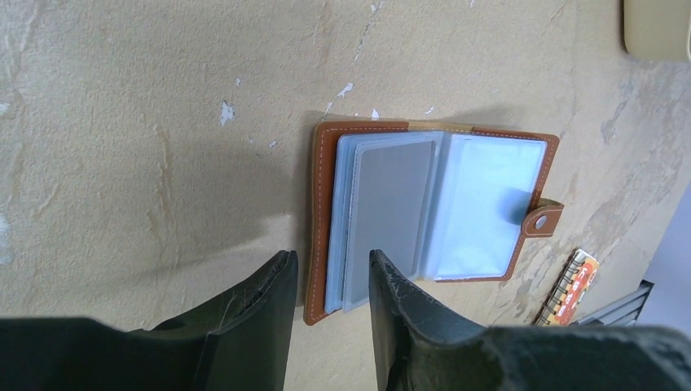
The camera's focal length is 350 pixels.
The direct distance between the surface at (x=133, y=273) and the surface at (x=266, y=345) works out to 3 inches.
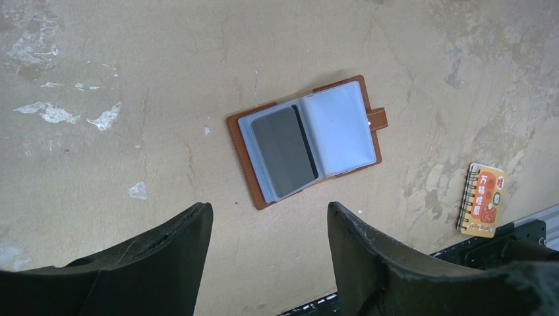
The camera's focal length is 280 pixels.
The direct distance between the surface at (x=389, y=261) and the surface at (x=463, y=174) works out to 17 inches.
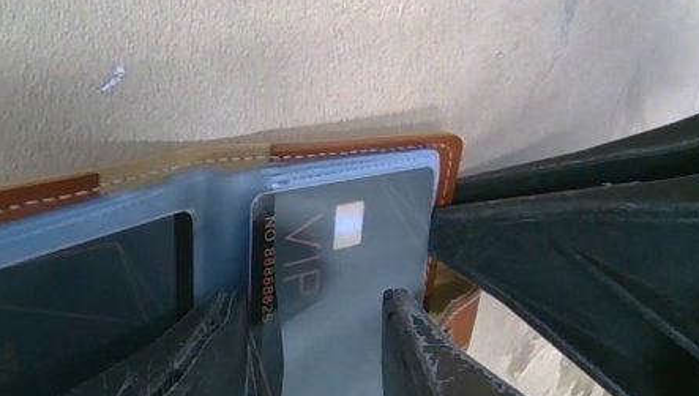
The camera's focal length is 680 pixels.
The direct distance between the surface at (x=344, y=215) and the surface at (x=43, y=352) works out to 3 inches.
